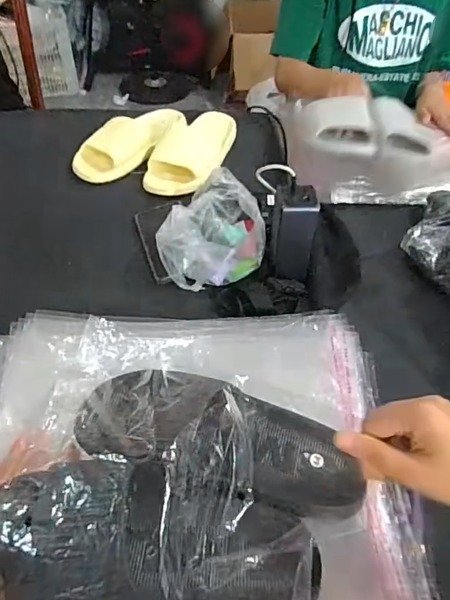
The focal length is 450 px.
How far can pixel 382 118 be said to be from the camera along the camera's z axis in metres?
0.768

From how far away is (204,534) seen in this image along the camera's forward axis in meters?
0.349

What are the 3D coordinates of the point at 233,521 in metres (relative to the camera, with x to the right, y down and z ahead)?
(0.006, 0.175, 0.356)

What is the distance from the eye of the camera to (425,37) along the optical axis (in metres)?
1.024

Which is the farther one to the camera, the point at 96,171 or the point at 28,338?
the point at 96,171

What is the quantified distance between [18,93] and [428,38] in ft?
3.824

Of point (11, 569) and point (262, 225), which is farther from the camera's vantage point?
point (262, 225)

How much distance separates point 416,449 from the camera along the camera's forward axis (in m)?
0.314

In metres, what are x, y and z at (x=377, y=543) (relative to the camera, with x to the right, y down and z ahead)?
(0.132, 0.210, 0.387)

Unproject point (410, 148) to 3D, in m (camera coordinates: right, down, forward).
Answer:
(0.303, -0.247, 0.732)

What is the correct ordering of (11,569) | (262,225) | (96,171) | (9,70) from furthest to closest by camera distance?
(9,70) > (96,171) > (262,225) > (11,569)

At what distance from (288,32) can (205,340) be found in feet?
2.769

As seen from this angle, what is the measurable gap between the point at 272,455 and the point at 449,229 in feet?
1.383

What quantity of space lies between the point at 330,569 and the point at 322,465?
85mm

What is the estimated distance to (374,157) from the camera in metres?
0.718

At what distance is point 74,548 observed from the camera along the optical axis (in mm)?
324

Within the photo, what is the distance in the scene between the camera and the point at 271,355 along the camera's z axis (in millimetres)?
490

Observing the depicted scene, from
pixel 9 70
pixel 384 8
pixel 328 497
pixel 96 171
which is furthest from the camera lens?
pixel 9 70

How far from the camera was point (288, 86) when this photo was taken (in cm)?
101.7

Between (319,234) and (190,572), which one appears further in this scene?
(319,234)

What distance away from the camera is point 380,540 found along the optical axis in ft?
1.279

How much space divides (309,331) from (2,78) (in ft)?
4.363

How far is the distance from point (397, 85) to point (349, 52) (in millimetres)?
151
